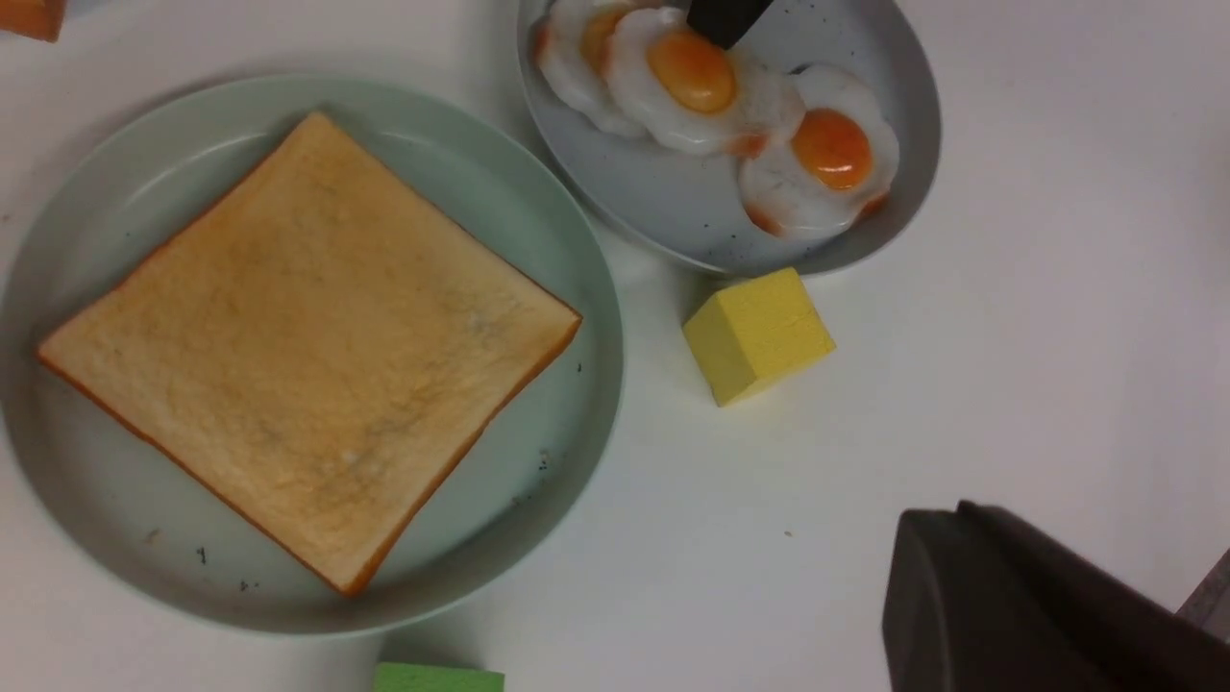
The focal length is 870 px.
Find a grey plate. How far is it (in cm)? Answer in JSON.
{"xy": [135, 510], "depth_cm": 25.9}
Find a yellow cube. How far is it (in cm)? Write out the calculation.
Location: (757, 334)
Endpoints: (697, 362), (812, 304)
Size in pixels = sqrt((812 - 697)^2 + (362 - 304)^2) = 129 px
Actual size: about 4.6 cm
Distance = focal length * actual size / size in pixels = 870 * 4.6 / 129 = 31.0 cm
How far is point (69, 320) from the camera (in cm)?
26.8
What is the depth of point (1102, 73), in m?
0.45
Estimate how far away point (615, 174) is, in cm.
34.4
